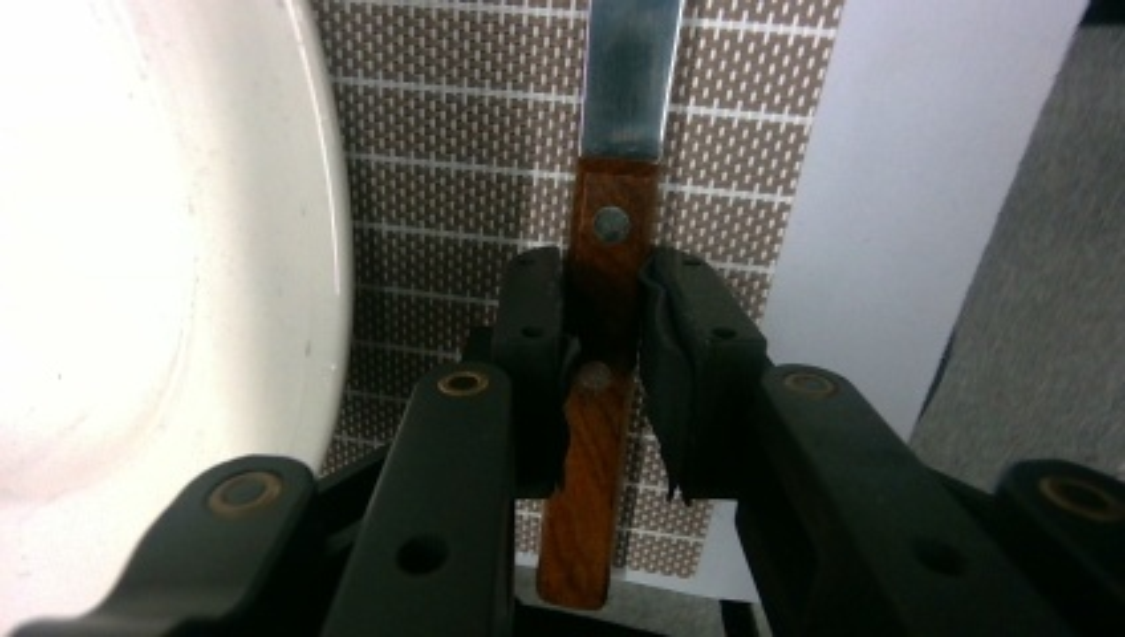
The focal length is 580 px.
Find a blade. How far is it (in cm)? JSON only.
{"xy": [635, 25], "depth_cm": 9.0}
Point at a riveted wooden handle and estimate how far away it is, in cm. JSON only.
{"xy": [606, 256], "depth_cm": 9.3}
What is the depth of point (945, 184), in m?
0.091
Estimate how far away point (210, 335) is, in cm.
10.0
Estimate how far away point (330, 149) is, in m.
0.071
